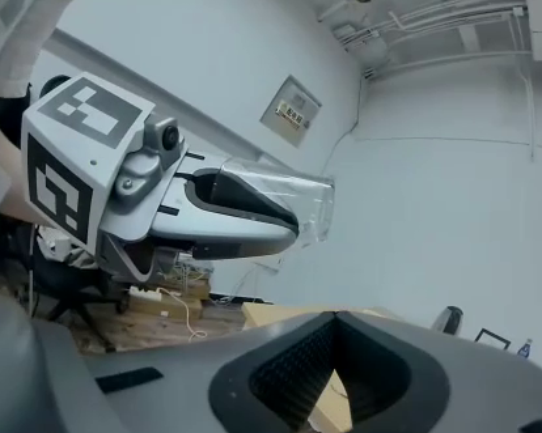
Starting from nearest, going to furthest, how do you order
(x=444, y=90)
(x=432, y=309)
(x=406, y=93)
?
(x=432, y=309)
(x=444, y=90)
(x=406, y=93)

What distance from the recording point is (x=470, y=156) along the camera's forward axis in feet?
2.727

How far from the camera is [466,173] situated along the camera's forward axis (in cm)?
83.8

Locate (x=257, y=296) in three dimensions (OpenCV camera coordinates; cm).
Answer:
(-16.5, 82.2, 202.0)

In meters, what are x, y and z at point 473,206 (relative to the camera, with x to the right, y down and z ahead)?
(1.163, -0.066, 0.769)

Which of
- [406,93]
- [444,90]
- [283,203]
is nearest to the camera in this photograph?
[283,203]

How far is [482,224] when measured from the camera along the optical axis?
0.701 metres

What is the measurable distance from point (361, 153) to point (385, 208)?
2.179 ft

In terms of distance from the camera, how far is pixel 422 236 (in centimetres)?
101.2

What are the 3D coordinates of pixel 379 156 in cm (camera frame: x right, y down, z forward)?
(91.7, -54.1, 150.5)

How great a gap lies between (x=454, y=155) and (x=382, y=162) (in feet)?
1.958

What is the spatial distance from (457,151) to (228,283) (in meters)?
2.174

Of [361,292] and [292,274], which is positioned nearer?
[361,292]

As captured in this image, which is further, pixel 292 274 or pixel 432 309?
pixel 292 274

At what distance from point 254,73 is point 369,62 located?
1.287 metres

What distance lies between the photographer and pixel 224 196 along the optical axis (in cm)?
17.5

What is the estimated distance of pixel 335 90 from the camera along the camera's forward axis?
1761 millimetres

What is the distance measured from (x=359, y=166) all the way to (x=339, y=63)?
116.3 cm

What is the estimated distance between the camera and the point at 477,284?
2.134 feet

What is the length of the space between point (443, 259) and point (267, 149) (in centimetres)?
158.3

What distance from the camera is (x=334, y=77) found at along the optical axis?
1.715 m

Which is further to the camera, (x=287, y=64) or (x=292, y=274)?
(x=292, y=274)

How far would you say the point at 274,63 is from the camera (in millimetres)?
1498
